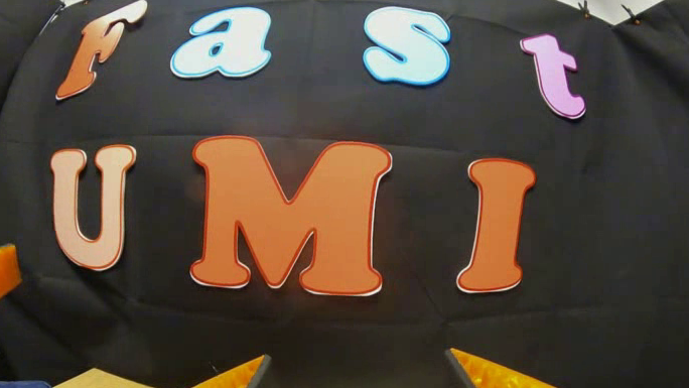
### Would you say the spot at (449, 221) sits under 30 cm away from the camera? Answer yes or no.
no

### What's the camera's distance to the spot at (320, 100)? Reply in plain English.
The z-distance from the camera to the spot at (320, 100) is 57.3 cm.

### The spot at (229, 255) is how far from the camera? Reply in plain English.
The scene depth at the spot at (229, 255) is 54.4 cm.

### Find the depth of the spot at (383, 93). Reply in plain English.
The z-distance from the camera to the spot at (383, 93) is 57.8 cm.

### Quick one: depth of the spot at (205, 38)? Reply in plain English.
The camera sees the spot at (205, 38) at a depth of 59.8 cm.

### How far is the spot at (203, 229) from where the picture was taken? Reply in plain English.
The spot at (203, 229) has a depth from the camera of 55.0 cm.

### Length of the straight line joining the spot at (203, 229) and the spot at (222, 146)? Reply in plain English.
A straight line from the spot at (203, 229) to the spot at (222, 146) would be 17.4 cm long.

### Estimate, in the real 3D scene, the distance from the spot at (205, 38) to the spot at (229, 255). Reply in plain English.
The segment joining the spot at (205, 38) and the spot at (229, 255) has a length of 53.5 cm.

